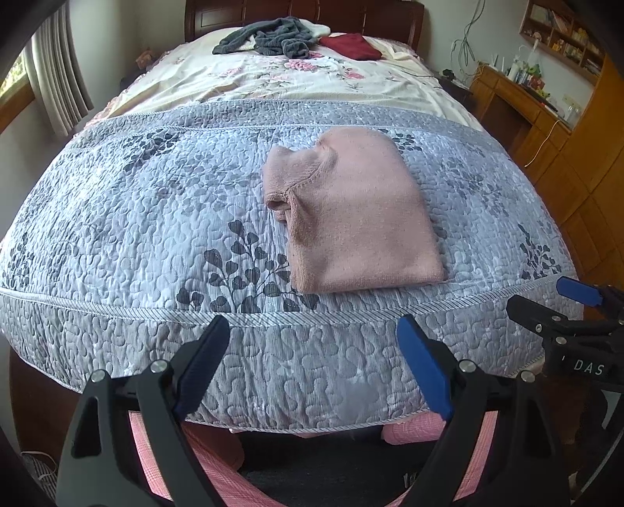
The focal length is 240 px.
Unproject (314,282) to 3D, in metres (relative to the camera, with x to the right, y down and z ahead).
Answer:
(0.001, 0.029, 0.270)

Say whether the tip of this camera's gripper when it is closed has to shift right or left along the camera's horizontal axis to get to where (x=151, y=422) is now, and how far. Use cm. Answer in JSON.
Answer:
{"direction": "left", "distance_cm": 5.1}

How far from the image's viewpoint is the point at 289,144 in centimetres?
51.6

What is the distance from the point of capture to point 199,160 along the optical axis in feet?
1.47

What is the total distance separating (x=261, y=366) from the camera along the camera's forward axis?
0.26 m

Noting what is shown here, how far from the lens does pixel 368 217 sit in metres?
0.31

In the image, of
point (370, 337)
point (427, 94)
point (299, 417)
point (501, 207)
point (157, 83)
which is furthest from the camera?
point (427, 94)

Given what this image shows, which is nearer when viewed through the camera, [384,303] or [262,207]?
[384,303]

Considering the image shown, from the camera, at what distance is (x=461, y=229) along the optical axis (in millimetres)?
385

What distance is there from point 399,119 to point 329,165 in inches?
16.56

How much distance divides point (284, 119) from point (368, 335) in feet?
1.91

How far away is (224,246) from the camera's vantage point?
32.9cm

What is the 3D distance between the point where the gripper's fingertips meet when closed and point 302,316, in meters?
0.17

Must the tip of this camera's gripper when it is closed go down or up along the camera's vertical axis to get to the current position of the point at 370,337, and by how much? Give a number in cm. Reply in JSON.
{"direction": "down", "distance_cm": 7.0}

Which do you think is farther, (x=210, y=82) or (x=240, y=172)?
(x=210, y=82)

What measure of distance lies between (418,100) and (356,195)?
2.442ft

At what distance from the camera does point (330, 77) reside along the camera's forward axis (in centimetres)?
77.2

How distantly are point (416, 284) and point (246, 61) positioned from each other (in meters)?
1.15

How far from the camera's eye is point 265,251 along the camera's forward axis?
1.125ft

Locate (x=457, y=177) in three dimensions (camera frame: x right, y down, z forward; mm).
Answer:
(335, -184, 465)

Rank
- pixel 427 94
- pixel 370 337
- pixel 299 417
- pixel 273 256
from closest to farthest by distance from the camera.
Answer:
1. pixel 299 417
2. pixel 370 337
3. pixel 273 256
4. pixel 427 94

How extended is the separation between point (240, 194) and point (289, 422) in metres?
0.36

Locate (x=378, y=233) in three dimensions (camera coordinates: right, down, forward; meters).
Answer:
(0.086, -0.030, 0.311)

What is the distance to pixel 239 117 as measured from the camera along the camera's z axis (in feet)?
1.86

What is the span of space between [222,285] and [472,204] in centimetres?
50.0

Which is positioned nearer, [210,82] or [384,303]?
[384,303]

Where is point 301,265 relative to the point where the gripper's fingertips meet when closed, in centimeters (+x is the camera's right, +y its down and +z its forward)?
(-1.3, -2.5, 14.2)
